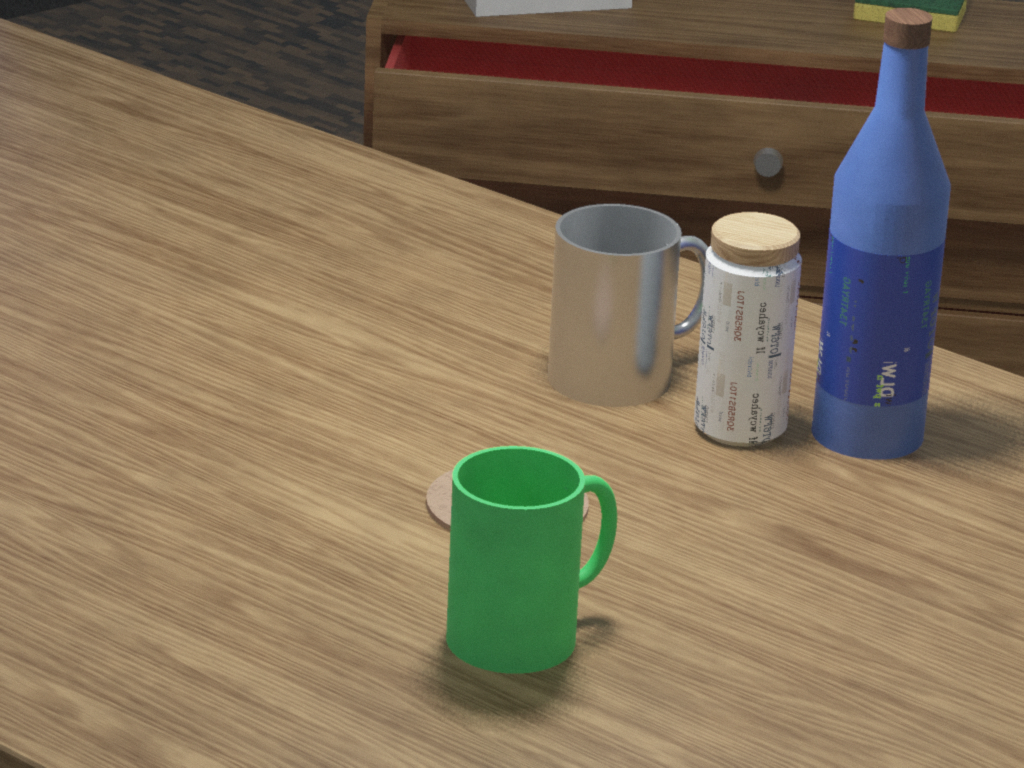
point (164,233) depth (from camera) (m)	2.59
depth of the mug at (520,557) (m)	2.01
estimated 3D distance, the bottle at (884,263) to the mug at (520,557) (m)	0.38
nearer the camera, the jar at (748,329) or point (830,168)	jar at (748,329)
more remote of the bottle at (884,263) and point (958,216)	point (958,216)
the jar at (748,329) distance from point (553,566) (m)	0.32
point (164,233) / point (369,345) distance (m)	0.24
